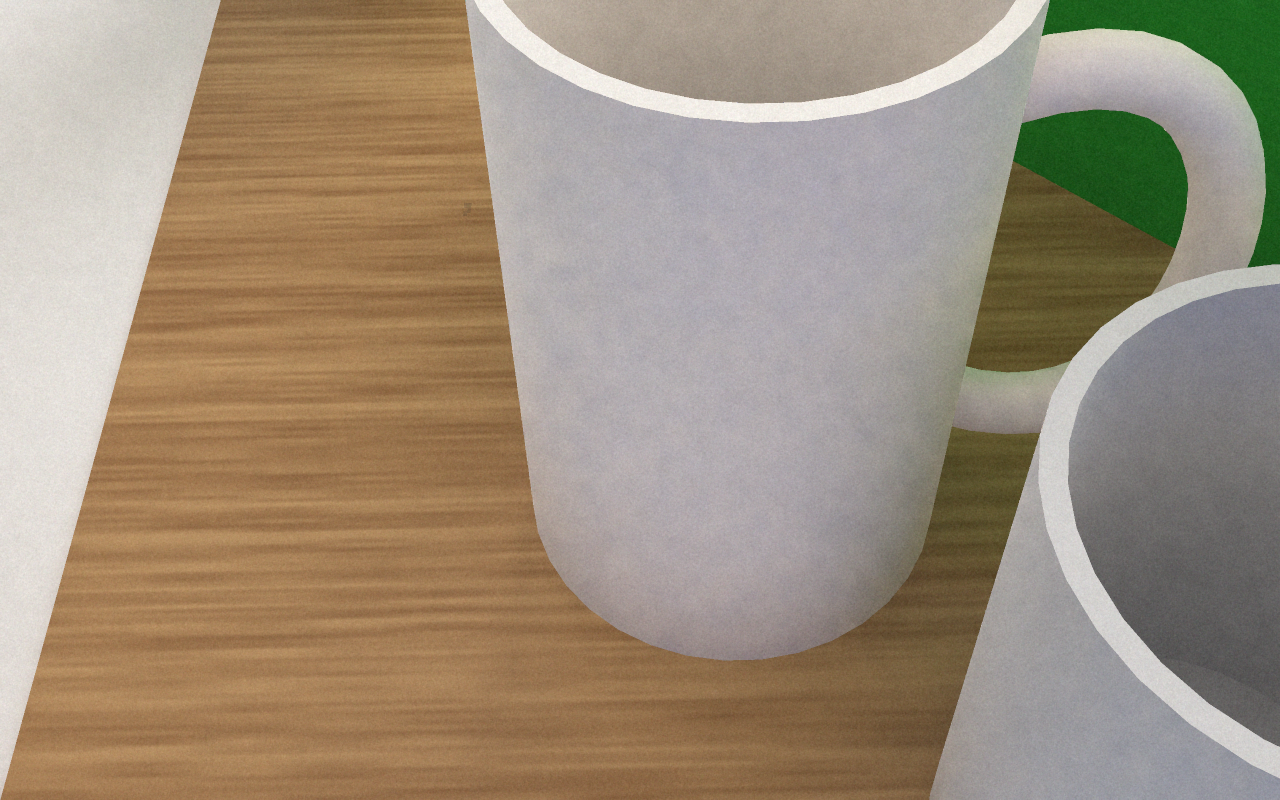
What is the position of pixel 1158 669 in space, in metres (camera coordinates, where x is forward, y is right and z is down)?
(0.138, 0.048, 0.025)

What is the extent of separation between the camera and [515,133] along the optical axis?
173 millimetres

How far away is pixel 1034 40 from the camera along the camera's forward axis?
0.168 meters

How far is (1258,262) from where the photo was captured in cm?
28.4

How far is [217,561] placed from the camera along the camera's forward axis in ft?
0.835

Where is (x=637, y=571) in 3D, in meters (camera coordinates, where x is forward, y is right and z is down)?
(0.227, 0.000, 0.026)

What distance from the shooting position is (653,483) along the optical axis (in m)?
0.207

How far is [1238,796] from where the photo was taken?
0.137 meters

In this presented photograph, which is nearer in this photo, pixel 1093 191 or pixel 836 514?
pixel 836 514

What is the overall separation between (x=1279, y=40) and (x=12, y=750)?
0.240m

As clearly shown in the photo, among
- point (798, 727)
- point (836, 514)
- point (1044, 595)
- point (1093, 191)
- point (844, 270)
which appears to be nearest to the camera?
point (1044, 595)

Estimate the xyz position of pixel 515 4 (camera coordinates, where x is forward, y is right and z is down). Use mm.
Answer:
(195, -16, -52)

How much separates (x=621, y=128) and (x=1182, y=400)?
0.260ft

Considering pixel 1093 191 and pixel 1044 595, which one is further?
pixel 1093 191

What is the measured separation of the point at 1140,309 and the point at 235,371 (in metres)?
0.176

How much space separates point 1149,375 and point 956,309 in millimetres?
28

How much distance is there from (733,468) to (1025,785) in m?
0.056

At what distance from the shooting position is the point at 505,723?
234mm

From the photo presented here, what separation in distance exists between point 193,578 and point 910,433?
125 millimetres

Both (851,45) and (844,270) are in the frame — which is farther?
(851,45)

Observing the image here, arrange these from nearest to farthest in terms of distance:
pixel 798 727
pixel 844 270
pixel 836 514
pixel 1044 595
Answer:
pixel 1044 595 → pixel 844 270 → pixel 836 514 → pixel 798 727

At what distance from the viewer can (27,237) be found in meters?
0.307

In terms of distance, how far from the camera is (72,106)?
1.095 feet
